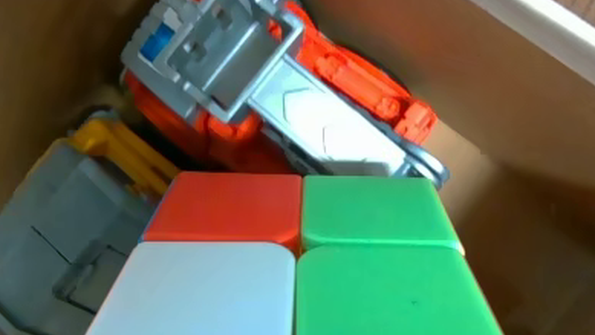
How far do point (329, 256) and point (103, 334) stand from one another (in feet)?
0.110

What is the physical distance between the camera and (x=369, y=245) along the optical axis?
77 mm

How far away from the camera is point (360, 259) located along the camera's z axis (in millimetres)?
75

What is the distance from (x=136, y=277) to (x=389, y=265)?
0.037 meters

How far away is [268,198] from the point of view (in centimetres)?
8.9

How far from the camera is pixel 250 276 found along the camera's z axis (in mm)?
71

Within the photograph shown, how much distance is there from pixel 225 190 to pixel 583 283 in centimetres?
13.9

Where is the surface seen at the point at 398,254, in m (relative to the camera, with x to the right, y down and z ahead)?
(0.015, 0.013, 0.076)

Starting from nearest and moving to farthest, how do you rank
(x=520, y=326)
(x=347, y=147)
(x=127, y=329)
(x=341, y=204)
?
(x=127, y=329) < (x=341, y=204) < (x=347, y=147) < (x=520, y=326)

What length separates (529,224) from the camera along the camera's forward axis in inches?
6.82

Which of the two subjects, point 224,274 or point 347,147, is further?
point 347,147

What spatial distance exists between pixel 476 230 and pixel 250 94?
0.332ft

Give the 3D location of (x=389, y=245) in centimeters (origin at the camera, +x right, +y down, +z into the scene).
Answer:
(1.4, 1.2, 7.7)

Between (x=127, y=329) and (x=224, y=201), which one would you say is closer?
(x=127, y=329)

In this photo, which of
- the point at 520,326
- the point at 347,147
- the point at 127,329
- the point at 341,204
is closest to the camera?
the point at 127,329

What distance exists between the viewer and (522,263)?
17.2cm

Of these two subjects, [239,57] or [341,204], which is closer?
[341,204]

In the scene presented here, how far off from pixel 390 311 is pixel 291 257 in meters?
0.017

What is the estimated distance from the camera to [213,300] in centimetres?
6.7

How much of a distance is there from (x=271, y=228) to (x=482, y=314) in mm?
34

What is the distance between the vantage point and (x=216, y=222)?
8.2 centimetres

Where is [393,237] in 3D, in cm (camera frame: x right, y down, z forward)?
(1.5, 1.1, 7.8)

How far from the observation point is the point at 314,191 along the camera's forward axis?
90 mm
